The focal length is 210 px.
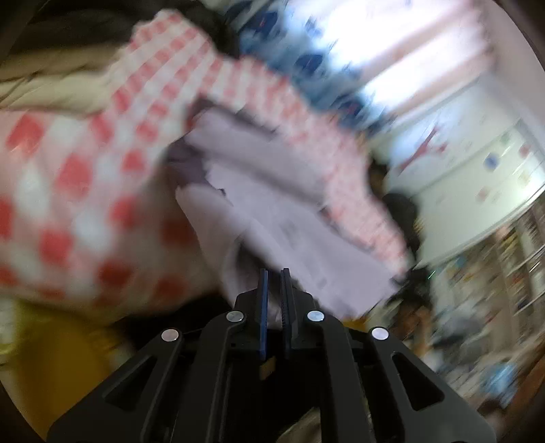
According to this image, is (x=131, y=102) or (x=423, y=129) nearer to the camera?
(x=131, y=102)

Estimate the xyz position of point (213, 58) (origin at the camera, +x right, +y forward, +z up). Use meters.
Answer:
(-0.254, 0.702, 0.729)

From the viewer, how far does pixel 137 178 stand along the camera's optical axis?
305mm

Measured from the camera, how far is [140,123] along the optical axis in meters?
0.356

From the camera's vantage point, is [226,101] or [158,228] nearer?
[158,228]

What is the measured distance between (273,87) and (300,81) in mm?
367

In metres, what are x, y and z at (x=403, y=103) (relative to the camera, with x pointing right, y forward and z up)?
(1.110, 1.289, 0.994)

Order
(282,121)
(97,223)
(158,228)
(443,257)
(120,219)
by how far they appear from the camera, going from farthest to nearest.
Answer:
1. (443,257)
2. (282,121)
3. (158,228)
4. (120,219)
5. (97,223)

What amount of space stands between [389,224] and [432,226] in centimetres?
65.6

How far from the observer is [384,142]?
1813 millimetres

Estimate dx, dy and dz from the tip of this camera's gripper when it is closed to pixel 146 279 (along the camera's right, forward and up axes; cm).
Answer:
(-18.3, 13.5, -5.0)

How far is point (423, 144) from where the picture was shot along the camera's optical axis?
151.8cm

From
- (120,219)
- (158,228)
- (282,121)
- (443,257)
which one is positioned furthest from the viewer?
(443,257)

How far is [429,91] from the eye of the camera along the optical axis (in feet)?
3.710

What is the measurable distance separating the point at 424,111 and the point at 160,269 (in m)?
2.243

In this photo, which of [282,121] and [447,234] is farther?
[447,234]

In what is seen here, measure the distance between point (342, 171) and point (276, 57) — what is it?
0.822 m

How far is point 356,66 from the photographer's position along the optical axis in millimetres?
1042

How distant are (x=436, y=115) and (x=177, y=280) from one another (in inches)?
94.42

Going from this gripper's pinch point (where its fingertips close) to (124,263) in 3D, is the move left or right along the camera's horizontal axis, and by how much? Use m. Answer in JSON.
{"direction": "left", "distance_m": 0.207}

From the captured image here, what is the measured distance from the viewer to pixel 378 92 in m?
1.230

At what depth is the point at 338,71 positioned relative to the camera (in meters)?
1.093

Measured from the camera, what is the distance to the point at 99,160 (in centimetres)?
23.4

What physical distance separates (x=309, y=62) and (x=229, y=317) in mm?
1444

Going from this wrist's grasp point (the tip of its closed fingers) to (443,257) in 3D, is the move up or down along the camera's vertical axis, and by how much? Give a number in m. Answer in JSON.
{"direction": "down", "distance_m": 0.257}

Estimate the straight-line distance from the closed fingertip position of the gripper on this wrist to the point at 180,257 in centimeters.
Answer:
23.2

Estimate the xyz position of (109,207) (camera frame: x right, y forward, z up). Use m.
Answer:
(-0.236, 0.242, 0.022)
